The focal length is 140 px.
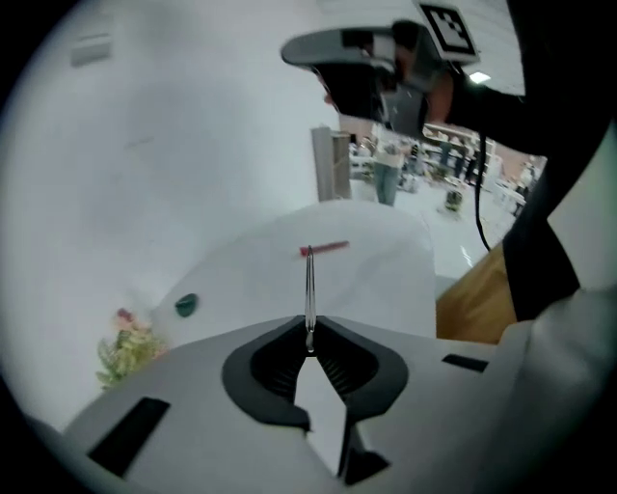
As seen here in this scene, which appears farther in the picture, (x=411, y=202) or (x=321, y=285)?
(x=411, y=202)

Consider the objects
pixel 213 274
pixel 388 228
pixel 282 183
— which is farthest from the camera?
pixel 282 183

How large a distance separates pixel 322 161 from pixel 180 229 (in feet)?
3.02

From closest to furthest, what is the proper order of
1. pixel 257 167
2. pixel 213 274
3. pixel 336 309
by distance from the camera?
pixel 336 309, pixel 213 274, pixel 257 167

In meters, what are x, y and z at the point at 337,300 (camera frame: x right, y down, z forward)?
(0.049, 0.091, 0.233)

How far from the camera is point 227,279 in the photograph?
29.0cm

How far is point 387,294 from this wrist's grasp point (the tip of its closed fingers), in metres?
0.18

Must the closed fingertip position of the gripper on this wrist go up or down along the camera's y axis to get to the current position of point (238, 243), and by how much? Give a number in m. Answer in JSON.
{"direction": "up", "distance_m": 0.061}

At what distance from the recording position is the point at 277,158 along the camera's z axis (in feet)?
1.86

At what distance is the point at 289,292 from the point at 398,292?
19.4 centimetres

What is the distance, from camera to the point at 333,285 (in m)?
0.26

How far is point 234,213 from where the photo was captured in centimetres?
43.0

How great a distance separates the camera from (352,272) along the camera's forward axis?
27.4 centimetres

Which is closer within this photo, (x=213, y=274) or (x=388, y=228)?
(x=213, y=274)

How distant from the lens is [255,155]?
459 mm

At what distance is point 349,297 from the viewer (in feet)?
0.77

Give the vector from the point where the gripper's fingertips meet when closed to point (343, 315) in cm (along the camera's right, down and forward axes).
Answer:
(4.7, 5.5, 10.0)

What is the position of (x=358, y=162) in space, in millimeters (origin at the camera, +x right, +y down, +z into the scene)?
(1094, -1849, 2854)

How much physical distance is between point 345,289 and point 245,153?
0.50 metres

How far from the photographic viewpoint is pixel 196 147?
0.868 feet

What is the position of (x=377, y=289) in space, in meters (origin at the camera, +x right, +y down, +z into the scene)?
(0.122, 0.077, 0.237)

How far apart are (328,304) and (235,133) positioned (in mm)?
530

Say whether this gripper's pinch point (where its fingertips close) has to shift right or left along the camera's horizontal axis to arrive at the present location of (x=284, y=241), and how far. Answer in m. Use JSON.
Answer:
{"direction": "left", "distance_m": 0.069}

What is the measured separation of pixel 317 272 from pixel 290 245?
11.0 centimetres

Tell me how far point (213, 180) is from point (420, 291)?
1.790 feet

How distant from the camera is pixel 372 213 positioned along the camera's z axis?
1.433ft

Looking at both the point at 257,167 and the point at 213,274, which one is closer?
the point at 213,274
